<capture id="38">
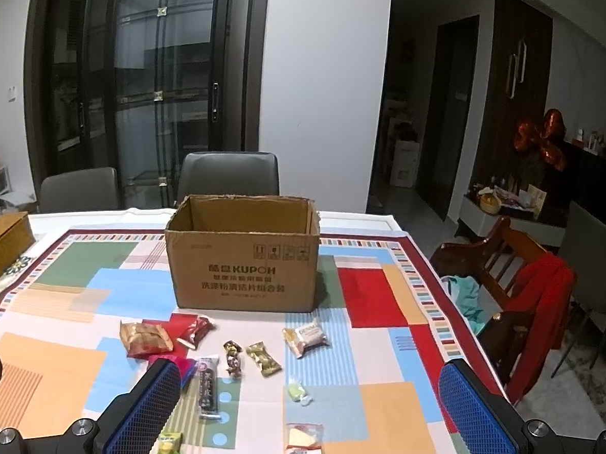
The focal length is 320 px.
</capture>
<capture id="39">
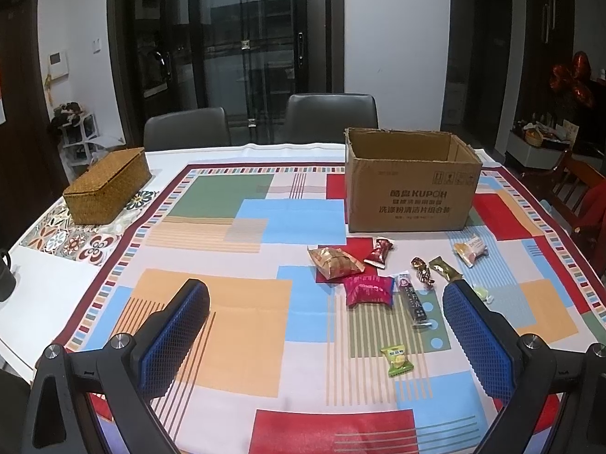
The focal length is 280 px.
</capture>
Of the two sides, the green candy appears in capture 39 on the right.
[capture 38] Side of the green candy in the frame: left.
